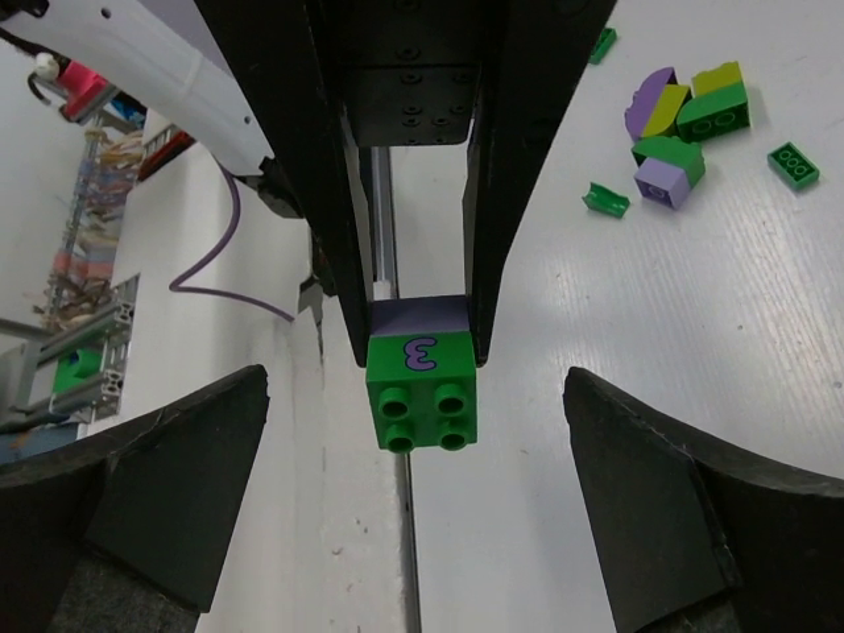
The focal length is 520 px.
> Would it be wrong to deny that the green brick @ <420, 375> is to the left of the yellow-green lego @ <675, 95>, from the camera's perspective?
yes
> Would the yellow-green lego @ <675, 95> lead if the green brick @ <420, 375> and the yellow-green lego @ <675, 95> got reeled in toward the camera together?
no
> Hauling the green brick @ <420, 375> over to the yellow-green lego @ <675, 95>, which side of the green brick @ <420, 375> is the leading side, left or right?
right
> If fog creeps into the image from the bottom edge, which of the yellow-green lego @ <675, 95> or the green brick @ <420, 375> is swallowed first?
the green brick
